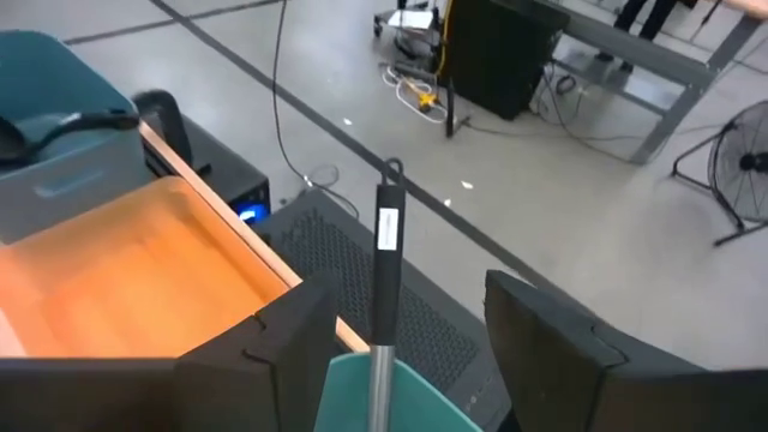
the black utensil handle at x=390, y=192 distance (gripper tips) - 15.7 cm
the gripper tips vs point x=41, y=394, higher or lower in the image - higher
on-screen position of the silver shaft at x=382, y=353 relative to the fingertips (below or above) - below
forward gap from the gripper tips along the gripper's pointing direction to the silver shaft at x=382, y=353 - 12.2 cm
